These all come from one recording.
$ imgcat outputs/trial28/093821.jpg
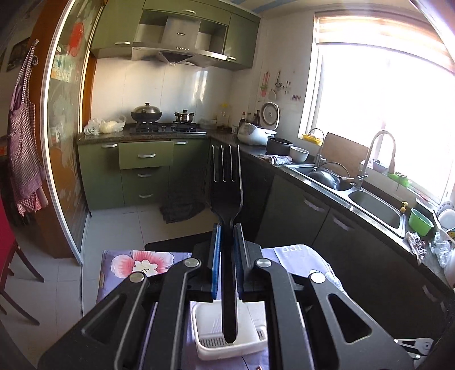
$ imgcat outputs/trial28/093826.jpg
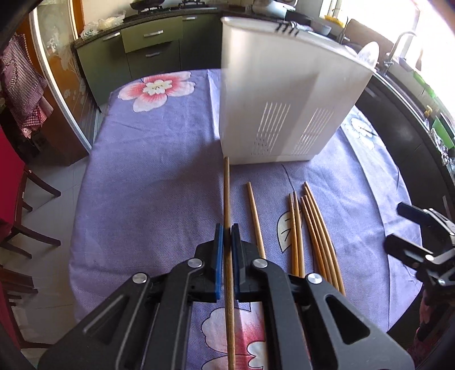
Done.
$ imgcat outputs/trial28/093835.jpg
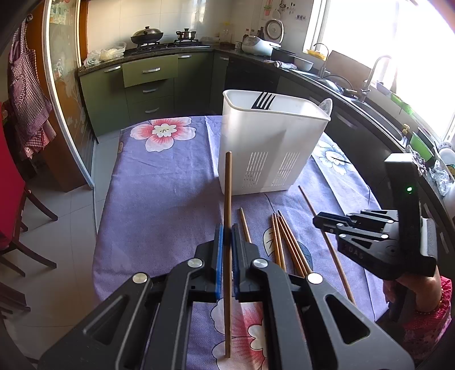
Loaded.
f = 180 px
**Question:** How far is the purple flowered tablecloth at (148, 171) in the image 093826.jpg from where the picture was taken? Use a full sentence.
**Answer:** The purple flowered tablecloth at (148, 171) in the image 093826.jpg appears at a camera distance of 0.200 m.

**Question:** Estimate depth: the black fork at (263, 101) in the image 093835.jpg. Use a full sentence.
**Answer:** The black fork at (263, 101) in the image 093835.jpg has a depth from the camera of 0.221 m.

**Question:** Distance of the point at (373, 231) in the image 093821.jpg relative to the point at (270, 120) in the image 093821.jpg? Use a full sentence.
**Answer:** The 3D distance between the point at (270, 120) in the image 093821.jpg and the point at (373, 231) in the image 093821.jpg comes to 1.287 m.

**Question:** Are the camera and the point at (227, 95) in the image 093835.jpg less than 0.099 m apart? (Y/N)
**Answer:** N.

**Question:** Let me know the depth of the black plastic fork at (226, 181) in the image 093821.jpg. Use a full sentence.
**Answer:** The black plastic fork at (226, 181) in the image 093821.jpg has a depth from the camera of 0.133 m.

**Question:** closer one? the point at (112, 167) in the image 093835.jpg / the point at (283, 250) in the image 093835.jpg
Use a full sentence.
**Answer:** When the point at (112, 167) in the image 093835.jpg and the point at (283, 250) in the image 093835.jpg are compared by distance to the camera, the closer is the point at (283, 250) in the image 093835.jpg.

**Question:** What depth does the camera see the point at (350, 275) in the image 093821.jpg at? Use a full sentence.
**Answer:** The point at (350, 275) in the image 093821.jpg is at a depth of 0.578 m.

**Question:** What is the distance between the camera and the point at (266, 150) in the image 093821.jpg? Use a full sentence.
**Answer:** The point at (266, 150) in the image 093821.jpg lies at roughly 1.322 m from the camera.

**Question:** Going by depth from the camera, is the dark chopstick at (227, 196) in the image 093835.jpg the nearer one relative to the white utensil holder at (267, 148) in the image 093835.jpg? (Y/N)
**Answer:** Y.

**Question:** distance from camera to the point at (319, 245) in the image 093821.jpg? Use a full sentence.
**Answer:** As far as I can tell, the point at (319, 245) in the image 093821.jpg is 0.757 m from the camera.

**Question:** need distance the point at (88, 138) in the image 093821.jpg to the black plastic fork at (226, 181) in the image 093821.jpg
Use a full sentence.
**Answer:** Measured in 3D, the distance from the point at (88, 138) in the image 093821.jpg to the black plastic fork at (226, 181) in the image 093821.jpg is 1.565 m.

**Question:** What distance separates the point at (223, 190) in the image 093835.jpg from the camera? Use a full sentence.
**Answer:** From where the picture was taken, the point at (223, 190) in the image 093835.jpg is about 0.285 m away.

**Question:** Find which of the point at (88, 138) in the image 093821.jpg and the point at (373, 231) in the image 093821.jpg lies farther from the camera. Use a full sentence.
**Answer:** Depth comparison of the point at (88, 138) in the image 093821.jpg and the point at (373, 231) in the image 093821.jpg: the farther is the point at (88, 138) in the image 093821.jpg.

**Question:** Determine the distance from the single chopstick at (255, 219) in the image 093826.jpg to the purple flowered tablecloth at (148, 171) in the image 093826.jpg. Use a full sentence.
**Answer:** The purple flowered tablecloth at (148, 171) in the image 093826.jpg lies at a distance from the single chopstick at (255, 219) in the image 093826.jpg of about 0.139 m.

